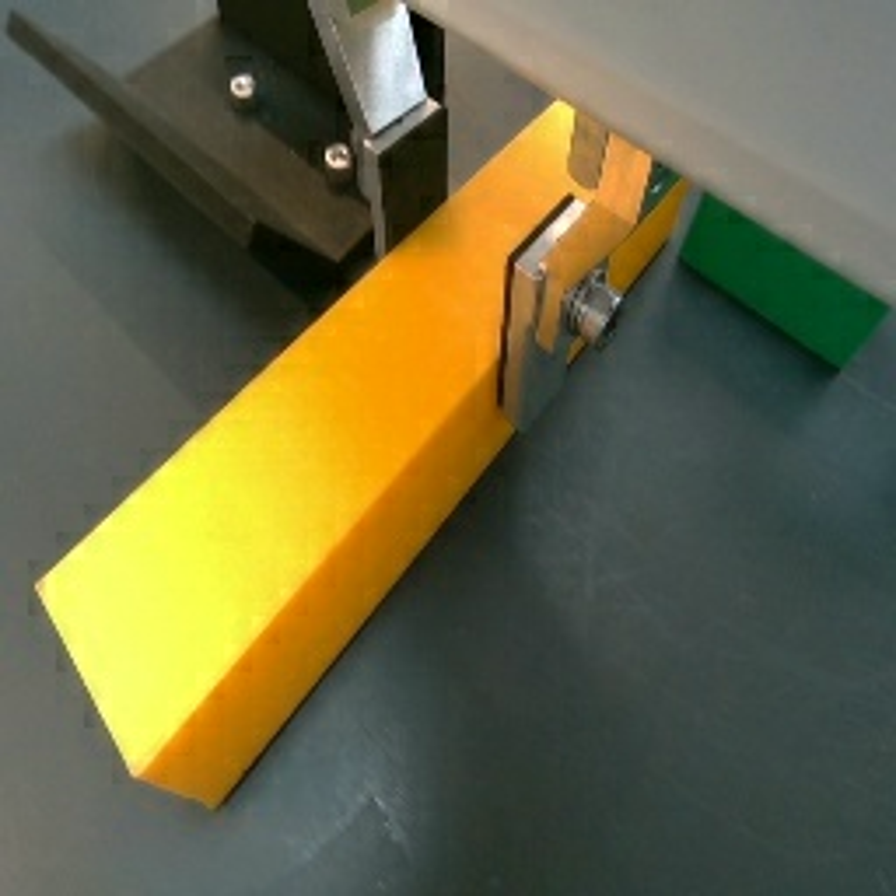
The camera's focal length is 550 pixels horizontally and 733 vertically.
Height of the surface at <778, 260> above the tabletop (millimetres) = 17
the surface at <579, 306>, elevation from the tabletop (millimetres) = 60
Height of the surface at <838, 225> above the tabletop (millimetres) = 105
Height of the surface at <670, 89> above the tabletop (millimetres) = 107
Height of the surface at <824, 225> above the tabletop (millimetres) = 104
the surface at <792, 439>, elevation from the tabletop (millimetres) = 0
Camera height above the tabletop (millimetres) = 139
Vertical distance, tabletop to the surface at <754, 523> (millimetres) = 0
